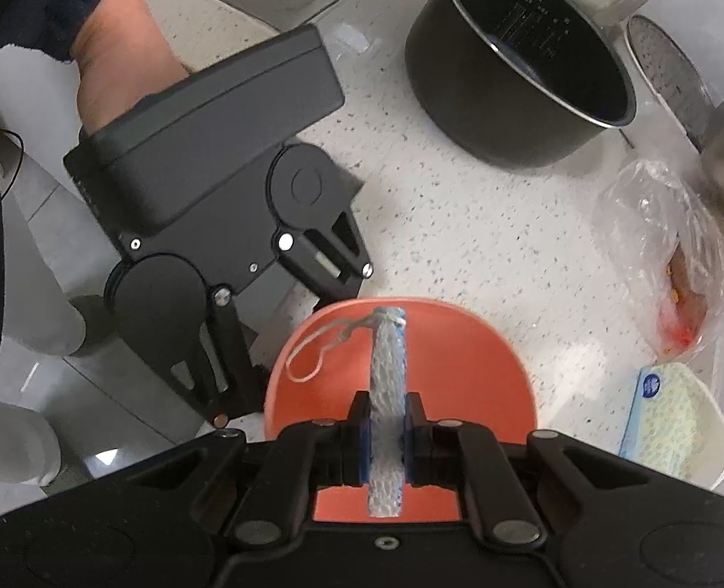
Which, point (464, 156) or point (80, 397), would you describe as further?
point (80, 397)

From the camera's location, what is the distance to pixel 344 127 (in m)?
0.32

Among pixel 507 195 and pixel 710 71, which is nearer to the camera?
pixel 507 195

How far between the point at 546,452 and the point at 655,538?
1.28 inches

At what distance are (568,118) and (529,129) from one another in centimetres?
3.4

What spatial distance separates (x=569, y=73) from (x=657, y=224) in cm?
17.9

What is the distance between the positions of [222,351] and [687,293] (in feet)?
1.54

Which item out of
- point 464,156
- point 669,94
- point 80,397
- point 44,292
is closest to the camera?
point 464,156

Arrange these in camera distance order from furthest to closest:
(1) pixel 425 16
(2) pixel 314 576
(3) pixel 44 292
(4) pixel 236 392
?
(3) pixel 44 292
(1) pixel 425 16
(4) pixel 236 392
(2) pixel 314 576

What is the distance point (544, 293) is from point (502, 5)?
0.972ft

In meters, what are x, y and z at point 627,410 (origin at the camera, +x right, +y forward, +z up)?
(0.247, 0.343, -0.110)

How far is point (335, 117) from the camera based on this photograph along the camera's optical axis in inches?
12.46

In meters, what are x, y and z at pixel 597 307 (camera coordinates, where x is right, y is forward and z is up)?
(0.215, 0.359, -0.013)

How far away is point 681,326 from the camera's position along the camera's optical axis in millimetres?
380

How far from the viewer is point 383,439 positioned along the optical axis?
11.1cm

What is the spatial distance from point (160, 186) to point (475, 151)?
11.83 inches

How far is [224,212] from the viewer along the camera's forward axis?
0.547 feet

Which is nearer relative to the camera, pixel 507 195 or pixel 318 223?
pixel 318 223

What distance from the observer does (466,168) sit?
0.35 metres

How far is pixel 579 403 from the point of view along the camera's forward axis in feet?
1.06

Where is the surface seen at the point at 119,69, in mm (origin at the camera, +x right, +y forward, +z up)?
(-105, 147, 95)

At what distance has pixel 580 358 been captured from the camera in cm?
33.7

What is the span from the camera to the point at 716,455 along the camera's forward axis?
23.3 centimetres
